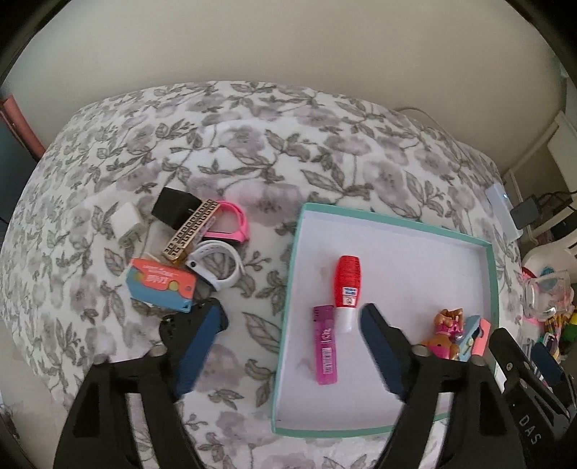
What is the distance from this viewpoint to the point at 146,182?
26.3 centimetres

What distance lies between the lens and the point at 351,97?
346 mm

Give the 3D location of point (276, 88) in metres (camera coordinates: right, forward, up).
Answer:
(-0.022, 0.345, 0.305)

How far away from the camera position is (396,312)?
0.215 metres

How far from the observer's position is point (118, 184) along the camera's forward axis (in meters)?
0.245

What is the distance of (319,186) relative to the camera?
0.870 feet

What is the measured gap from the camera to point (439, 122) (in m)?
0.347

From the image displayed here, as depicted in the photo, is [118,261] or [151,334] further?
[118,261]

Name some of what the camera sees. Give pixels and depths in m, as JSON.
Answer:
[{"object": "red bottle", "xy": [347, 285], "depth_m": 0.204}, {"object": "teal-rimmed white tray", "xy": [294, 253], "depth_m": 0.205}, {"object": "magenta tube", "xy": [325, 345], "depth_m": 0.192}, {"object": "pink-and-brown toy dog", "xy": [445, 336], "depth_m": 0.181}]

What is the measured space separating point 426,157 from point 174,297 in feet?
1.353

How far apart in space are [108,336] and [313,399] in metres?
0.248

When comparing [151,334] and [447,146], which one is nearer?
[151,334]

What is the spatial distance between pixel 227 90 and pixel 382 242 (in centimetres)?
39.3

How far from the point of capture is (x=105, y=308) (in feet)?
0.653

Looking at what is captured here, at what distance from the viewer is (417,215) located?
262mm

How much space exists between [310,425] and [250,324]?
0.127m

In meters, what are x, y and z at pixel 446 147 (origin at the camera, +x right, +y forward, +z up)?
(0.315, 0.323, 0.199)

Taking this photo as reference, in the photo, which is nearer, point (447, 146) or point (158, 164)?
point (158, 164)
